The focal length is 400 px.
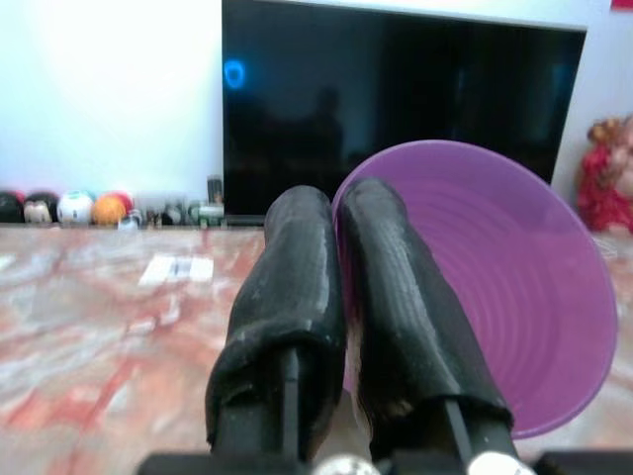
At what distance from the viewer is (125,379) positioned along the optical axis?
0.388 m

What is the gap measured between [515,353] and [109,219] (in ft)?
4.522

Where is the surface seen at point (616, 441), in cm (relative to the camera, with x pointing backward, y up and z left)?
(-33.3, -17.4, -25.4)

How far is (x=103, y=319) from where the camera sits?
488 mm

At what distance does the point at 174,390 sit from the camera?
1.239 feet

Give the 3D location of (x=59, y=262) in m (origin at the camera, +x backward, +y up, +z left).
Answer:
(-0.640, -0.046, 0.404)

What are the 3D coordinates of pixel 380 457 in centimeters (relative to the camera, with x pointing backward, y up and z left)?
(-7.3, -4.1, -1.2)

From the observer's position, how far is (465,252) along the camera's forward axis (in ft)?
0.419

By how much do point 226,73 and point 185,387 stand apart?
3.184ft

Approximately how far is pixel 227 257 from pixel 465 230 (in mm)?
612

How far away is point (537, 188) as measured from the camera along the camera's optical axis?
110 millimetres

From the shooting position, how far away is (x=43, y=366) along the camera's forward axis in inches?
15.61

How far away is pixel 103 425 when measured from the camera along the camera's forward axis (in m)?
0.333

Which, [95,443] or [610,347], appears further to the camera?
[95,443]

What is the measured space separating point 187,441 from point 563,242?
12.59 inches

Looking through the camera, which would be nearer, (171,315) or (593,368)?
(593,368)

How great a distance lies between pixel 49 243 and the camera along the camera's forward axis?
2.337ft

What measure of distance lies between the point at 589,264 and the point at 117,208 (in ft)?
4.597

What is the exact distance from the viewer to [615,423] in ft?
1.166

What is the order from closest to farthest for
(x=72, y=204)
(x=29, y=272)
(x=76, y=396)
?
1. (x=76, y=396)
2. (x=29, y=272)
3. (x=72, y=204)

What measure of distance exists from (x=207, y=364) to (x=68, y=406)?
0.124 meters

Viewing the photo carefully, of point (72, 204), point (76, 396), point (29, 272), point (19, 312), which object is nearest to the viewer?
point (76, 396)

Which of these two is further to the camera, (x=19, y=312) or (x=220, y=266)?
(x=220, y=266)
